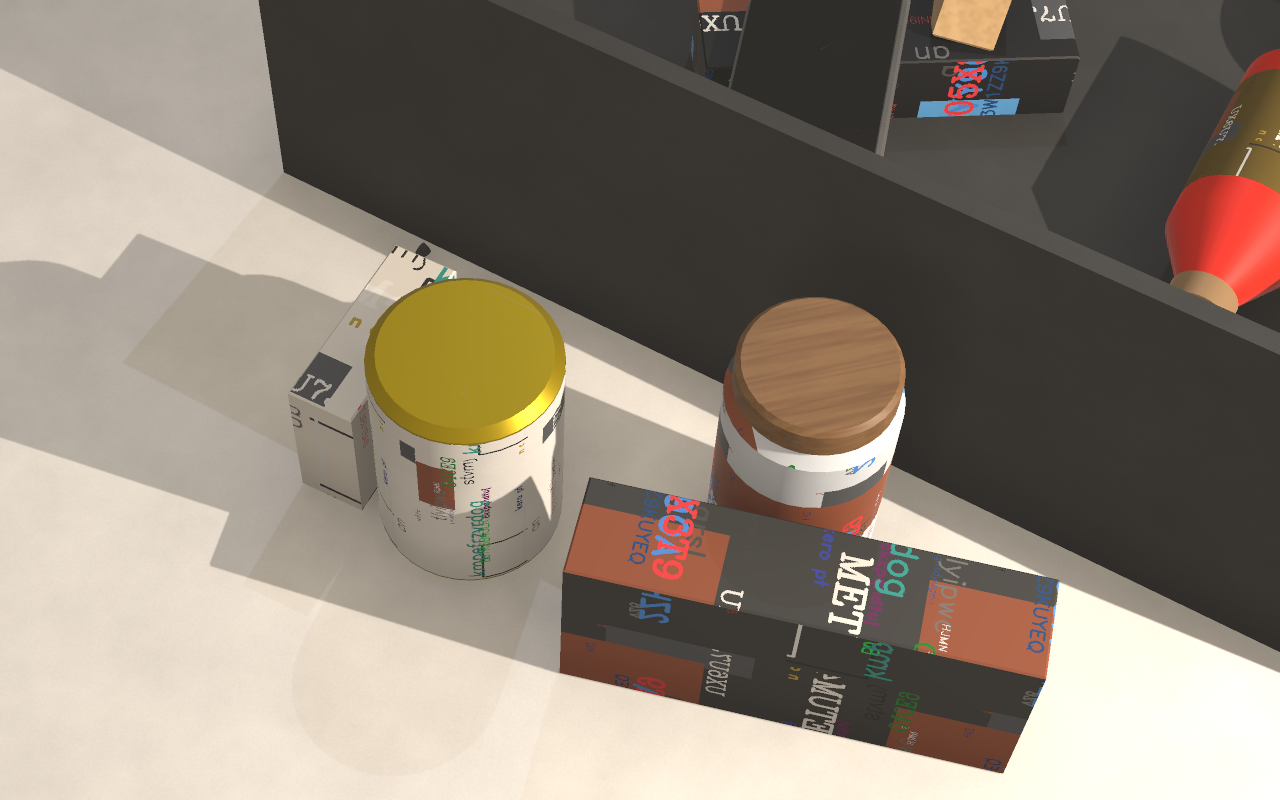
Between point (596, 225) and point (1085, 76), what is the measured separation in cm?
28.2

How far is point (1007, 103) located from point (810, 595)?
32.7cm

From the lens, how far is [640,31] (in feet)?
3.353

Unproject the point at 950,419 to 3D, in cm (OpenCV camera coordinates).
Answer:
(12.3, 0.8, 85.2)

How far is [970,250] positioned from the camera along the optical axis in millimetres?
769

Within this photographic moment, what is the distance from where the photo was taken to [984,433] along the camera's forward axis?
848mm

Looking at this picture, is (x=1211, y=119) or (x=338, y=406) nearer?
(x=338, y=406)

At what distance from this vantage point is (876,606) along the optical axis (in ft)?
2.514

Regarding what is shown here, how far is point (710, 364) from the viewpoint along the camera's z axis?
0.910 meters

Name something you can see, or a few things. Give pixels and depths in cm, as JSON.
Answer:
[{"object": "jar", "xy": [810, 416], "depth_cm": 74.8}, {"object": "can", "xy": [467, 426], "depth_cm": 76.9}]

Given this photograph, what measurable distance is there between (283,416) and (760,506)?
22.4cm

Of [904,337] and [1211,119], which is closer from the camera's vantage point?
[904,337]

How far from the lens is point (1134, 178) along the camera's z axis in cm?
98.6

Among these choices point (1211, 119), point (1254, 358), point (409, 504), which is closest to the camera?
point (1254, 358)

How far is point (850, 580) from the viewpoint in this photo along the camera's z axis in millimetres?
772

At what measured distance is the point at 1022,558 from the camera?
876mm

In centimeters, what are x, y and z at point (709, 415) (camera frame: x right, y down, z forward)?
(2.9, 0.7, 90.7)

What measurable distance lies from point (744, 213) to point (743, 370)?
87mm
